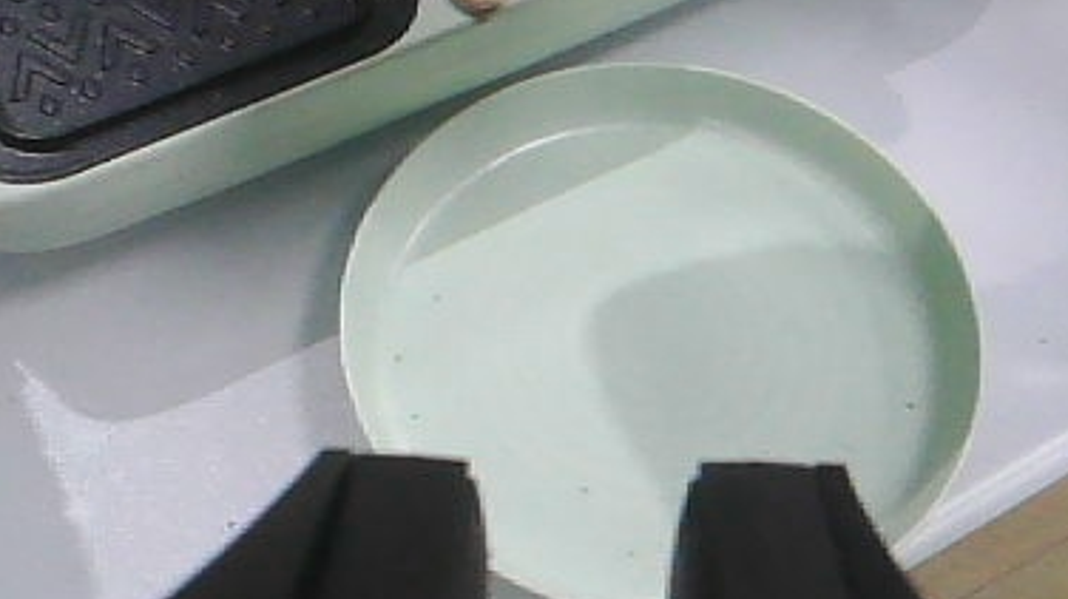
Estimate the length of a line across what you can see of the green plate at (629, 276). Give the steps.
Real size ~ 18.1 cm
Edge pixels: (367, 430), (940, 228)
Apparent size = sqrt((940 - 367)**2 + (430 - 228)**2) = 608 px
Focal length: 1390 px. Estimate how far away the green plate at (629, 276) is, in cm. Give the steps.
Depth = focal length * real size / apparent size = 1390 * 18.1 / 608 = 41.4 cm
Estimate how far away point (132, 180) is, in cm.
37.7
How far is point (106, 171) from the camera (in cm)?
36.8
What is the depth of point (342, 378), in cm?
40.6
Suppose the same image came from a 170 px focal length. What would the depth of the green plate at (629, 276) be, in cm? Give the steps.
Depth = focal length * real size / apparent size = 170 * 18.1 / 608 = 5.1 cm
